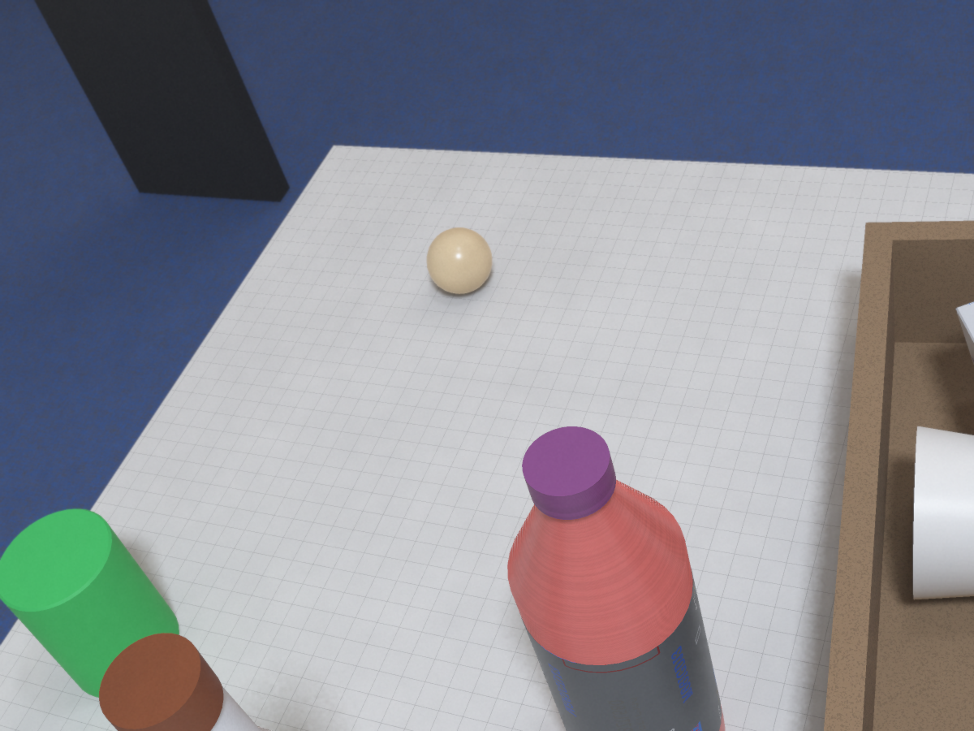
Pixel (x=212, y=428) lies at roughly 765 millimetres from the camera.
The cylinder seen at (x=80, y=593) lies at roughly 594 millimetres from the camera.
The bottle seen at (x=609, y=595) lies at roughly 449 millimetres from the camera.
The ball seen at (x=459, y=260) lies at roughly 765 millimetres from the camera.
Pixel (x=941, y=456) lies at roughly 538 millimetres from the camera.
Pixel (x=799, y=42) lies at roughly 2073 millimetres from the camera.
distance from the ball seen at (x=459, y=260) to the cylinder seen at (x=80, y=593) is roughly 292 millimetres
